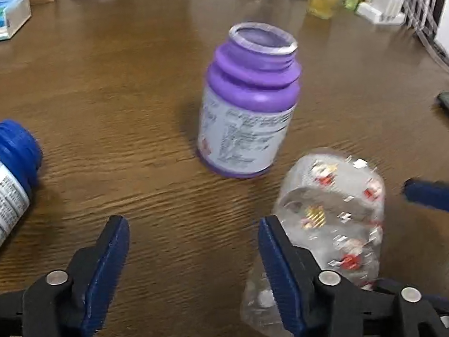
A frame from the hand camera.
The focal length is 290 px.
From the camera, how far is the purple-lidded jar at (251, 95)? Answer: 16.4 centimetres.
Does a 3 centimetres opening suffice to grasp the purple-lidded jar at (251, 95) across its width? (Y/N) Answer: N.
